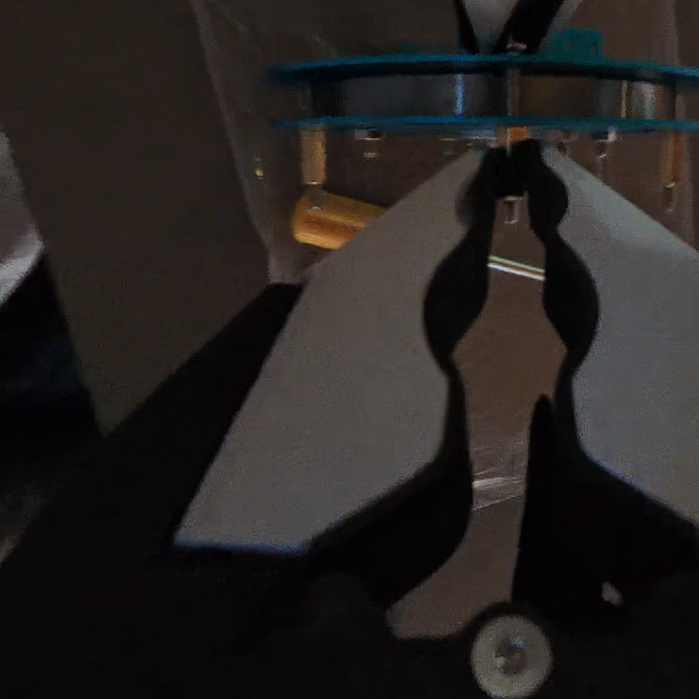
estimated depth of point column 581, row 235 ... 9.7 centimetres
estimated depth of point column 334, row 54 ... 21.9 centimetres
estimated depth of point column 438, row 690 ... 5.5 centimetres
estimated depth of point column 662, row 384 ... 7.5 centimetres
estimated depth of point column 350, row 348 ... 8.8 centimetres
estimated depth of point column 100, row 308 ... 23.9 centimetres
